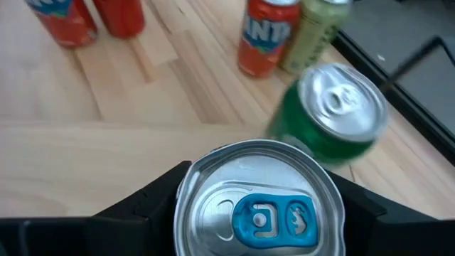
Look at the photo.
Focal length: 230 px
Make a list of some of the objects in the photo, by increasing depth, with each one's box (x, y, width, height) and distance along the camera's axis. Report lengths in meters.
1. green soda can: [265, 63, 123, 107], 0.130 m
2. red soda can: [238, 0, 62, 78], 0.266 m
3. green soda can: [279, 0, 73, 74], 0.274 m
4. red soda can: [26, 0, 71, 47], 0.313 m
5. red soda can: [93, 0, 52, 38], 0.336 m

